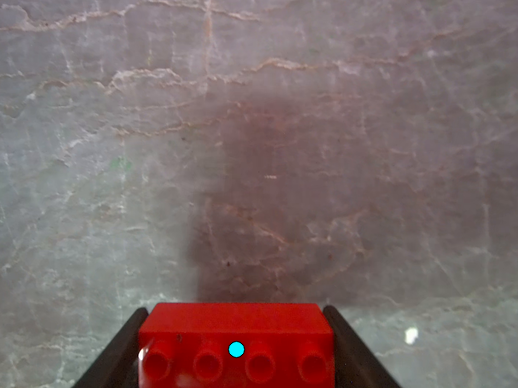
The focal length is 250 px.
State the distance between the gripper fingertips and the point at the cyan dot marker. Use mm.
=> Around 23 millimeters, I'd say.
